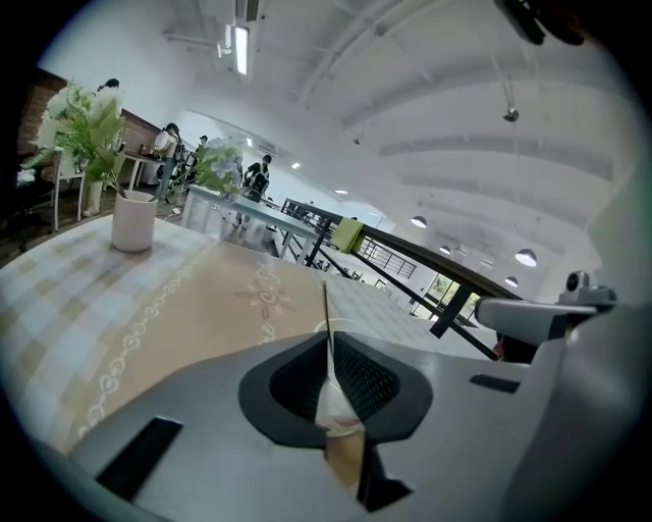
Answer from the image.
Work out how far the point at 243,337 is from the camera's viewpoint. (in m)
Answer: 0.192 metres
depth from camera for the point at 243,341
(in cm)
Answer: 18.7 centimetres
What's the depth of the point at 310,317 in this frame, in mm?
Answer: 308 millimetres
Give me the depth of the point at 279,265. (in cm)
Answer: 48.5 centimetres
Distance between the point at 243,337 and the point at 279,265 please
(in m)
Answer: 0.310 metres
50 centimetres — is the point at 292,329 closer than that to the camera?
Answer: Yes
